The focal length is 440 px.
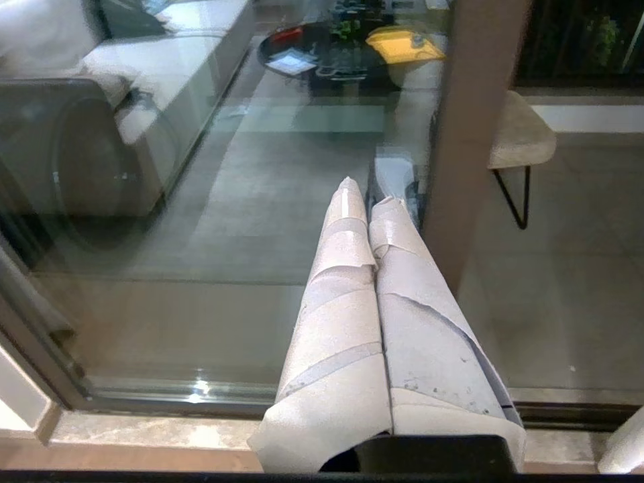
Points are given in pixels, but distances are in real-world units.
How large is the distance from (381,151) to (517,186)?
1.535 metres

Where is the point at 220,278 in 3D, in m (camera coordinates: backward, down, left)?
(-0.867, 0.075, 0.200)

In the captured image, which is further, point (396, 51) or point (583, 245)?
point (583, 245)

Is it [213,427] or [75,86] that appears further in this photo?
[213,427]

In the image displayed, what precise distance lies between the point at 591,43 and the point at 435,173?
1.947 metres

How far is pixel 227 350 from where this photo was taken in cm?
103.8

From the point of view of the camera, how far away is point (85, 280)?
90.2 cm

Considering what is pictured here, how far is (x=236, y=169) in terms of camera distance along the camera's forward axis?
68.9 centimetres

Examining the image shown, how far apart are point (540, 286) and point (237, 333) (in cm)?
112.1

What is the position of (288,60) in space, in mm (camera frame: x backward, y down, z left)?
(-570, -233, 42)

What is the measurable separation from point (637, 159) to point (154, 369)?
7.317 feet

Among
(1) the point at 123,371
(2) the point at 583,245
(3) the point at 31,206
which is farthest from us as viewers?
(2) the point at 583,245

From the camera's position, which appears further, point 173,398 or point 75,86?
point 173,398

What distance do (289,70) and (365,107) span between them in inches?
4.43

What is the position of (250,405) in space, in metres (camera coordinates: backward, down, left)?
(-1.163, 0.441, 0.190)

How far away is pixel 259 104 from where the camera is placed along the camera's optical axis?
2.018ft

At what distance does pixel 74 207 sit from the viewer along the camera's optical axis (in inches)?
30.44

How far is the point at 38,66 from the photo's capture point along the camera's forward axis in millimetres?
605

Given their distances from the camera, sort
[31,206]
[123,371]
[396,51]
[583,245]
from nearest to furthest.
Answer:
1. [396,51]
2. [31,206]
3. [123,371]
4. [583,245]

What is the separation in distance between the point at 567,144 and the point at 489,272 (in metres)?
0.985

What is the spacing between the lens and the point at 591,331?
1.398 m

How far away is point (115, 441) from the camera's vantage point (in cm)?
116.7

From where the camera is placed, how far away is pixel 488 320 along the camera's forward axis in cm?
145.6
